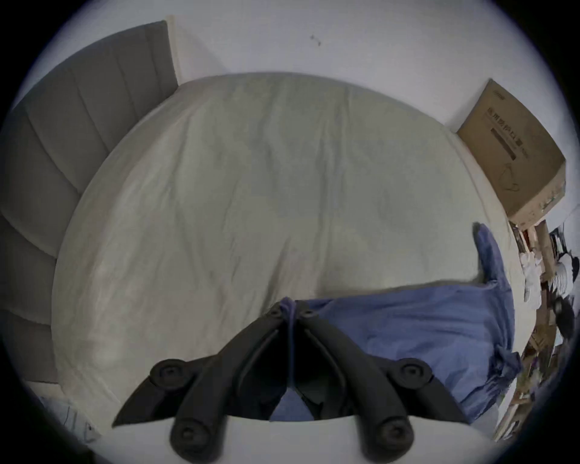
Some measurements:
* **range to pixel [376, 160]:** 26.8 cm
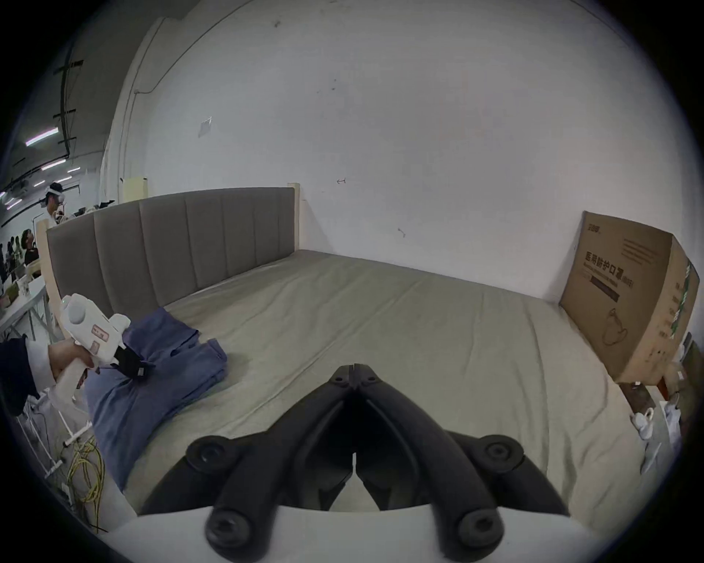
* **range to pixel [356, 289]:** 72.4 cm
